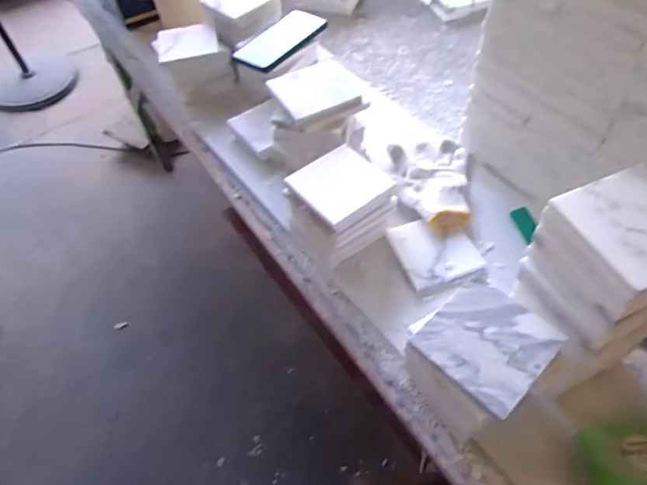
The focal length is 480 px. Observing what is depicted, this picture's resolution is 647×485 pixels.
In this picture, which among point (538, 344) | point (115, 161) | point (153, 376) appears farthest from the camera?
point (115, 161)

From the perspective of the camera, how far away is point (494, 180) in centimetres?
72.9

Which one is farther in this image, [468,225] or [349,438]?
[349,438]

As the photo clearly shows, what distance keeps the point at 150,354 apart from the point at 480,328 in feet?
4.82

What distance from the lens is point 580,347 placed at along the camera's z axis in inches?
16.22

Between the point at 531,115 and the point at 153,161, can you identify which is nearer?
the point at 531,115

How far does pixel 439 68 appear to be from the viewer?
0.94m

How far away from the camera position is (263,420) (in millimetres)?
1382

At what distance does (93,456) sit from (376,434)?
2.669 feet

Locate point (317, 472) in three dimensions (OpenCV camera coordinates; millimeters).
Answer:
(-16, 621, 1302)

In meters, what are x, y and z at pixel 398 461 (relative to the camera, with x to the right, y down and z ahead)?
(0.201, 0.585, 1.281)

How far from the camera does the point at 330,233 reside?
0.59m

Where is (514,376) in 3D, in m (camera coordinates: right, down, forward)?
(0.161, 0.113, 0.400)

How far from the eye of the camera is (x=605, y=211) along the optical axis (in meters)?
0.39

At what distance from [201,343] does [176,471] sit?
0.42 m

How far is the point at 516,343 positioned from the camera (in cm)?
41.8

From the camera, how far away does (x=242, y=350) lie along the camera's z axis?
156.0 centimetres

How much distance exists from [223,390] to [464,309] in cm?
120.2

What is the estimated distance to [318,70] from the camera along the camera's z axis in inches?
29.09

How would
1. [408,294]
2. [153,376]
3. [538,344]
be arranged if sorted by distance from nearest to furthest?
[538,344], [408,294], [153,376]

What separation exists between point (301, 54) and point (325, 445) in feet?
3.34

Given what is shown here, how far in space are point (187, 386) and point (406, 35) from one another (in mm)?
1204

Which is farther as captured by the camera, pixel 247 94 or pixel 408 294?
pixel 247 94
